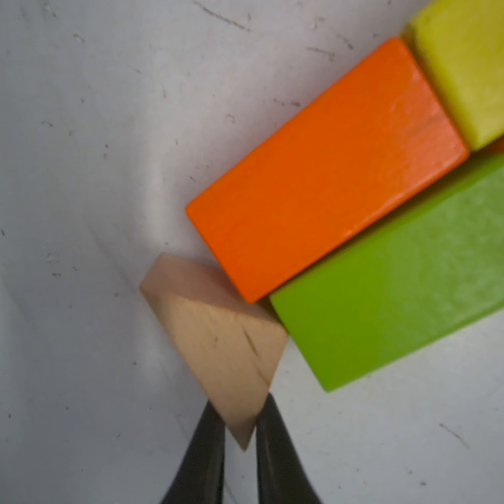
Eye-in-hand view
| sensor-to-yellow block at [503, 55] distance | 5.6 cm |
| estimated width of the orange block at [372, 142] | 2.9 cm |
| dist the orange block at [372, 142] to the yellow block at [503, 55] | 2.8 cm |
